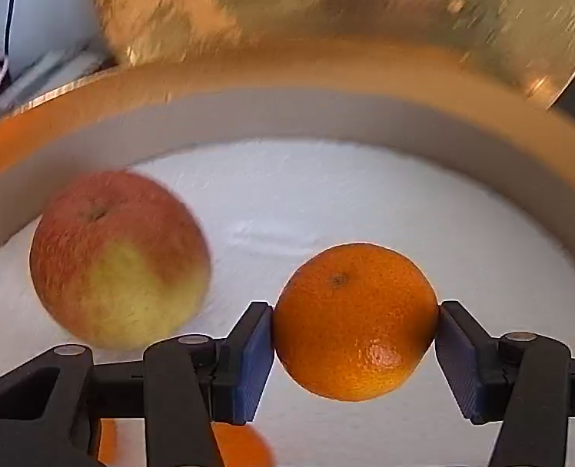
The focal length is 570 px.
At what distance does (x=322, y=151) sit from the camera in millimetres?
341

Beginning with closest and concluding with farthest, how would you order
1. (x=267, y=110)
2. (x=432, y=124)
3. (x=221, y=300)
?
(x=221, y=300)
(x=432, y=124)
(x=267, y=110)

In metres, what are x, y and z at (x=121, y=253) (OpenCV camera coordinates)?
(-0.064, 0.008, 0.215)

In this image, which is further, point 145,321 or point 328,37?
point 328,37

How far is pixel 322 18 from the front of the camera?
0.33 m

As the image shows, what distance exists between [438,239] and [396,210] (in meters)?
0.03

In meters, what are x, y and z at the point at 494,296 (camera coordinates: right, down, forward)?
(0.095, 0.030, 0.250)

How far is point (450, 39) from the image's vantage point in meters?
0.31

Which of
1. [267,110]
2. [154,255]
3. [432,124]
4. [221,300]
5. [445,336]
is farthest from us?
[267,110]

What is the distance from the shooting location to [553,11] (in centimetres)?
28.7

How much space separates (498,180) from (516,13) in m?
0.10

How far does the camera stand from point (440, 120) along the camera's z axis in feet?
0.99

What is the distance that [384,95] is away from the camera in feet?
1.03

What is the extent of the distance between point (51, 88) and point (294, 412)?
0.39m

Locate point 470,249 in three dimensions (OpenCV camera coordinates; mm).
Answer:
(90, 9, 272)

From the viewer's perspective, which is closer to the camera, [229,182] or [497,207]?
[497,207]

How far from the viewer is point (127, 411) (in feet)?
0.31

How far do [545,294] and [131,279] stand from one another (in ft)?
0.59

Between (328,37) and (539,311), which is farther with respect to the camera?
(328,37)

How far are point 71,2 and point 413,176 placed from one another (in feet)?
1.30

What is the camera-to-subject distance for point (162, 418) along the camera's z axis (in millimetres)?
75

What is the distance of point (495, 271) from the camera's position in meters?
0.26

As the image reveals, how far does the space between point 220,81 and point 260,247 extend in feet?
0.36
